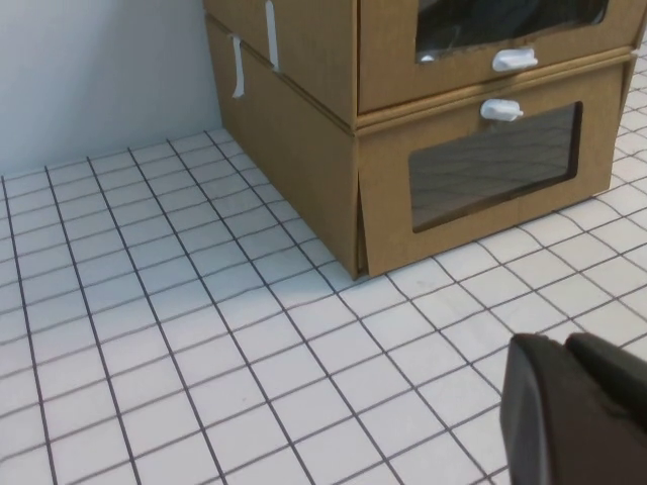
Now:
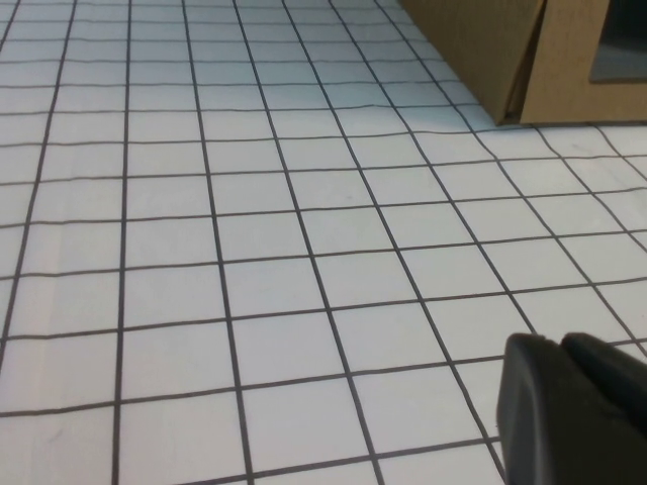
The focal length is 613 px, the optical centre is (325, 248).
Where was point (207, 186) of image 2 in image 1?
[121, 428]
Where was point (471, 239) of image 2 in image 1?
[349, 412]
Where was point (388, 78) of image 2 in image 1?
[257, 253]
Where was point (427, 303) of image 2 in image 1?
out of view
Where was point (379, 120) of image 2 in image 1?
[257, 304]
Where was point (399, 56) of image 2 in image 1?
[262, 224]
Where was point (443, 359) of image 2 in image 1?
out of view
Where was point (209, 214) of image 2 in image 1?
[128, 459]
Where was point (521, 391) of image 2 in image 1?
on the gripper
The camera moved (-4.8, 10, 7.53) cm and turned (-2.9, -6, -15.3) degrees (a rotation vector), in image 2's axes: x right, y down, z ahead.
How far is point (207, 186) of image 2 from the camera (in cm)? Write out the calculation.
Match in image 1: (121, 428)
Lens distortion: small
Corrected for the turn = (121, 428) rotated by (2.9, 6, 15.3) degrees = (157, 341)
Shift in y = 341 - 186 = 155 px
Pixels from centre = 341 - 248 = 93 px
Depth = (focal length × move down - pixels from centre × move ahead) / shift = (613 × 10 - 93 × 7.53) / 155 = (6130 - 700.29) / 155 = 5429.71 / 155 = 35.0 cm
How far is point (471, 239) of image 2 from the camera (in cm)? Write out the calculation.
Match in image 1: (349, 412)
Lens distortion: small
Corrected for the turn = (349, 412) rotated by (2.9, 6, 15.3) degrees = (372, 389)
Shift in y = 389 - 239 = 150 px
Pixels from centre = 389 - 248 = 141 px
Depth = (focal length × move down - pixels from centre × move ahead) / shift = (613 × 10 - 141 × 7.53) / 150 = (6130 - 1061.73) / 150 = 5068.27 / 150 = 33.8 cm
